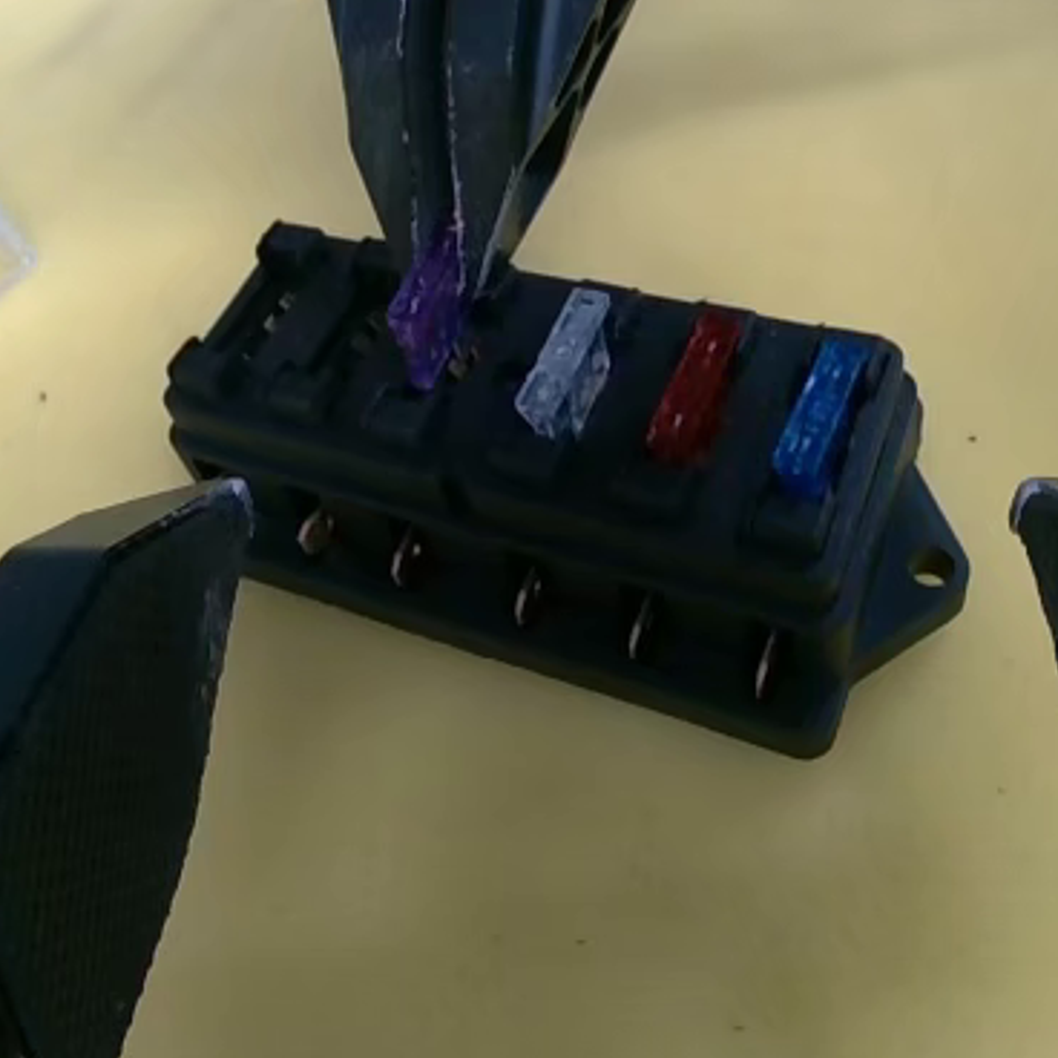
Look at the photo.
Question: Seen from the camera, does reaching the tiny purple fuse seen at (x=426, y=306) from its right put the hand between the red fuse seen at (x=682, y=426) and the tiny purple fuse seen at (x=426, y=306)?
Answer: yes

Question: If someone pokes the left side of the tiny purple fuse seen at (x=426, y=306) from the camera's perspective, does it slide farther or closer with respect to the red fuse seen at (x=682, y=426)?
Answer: closer

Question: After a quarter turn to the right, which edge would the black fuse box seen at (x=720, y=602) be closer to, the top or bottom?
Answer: bottom

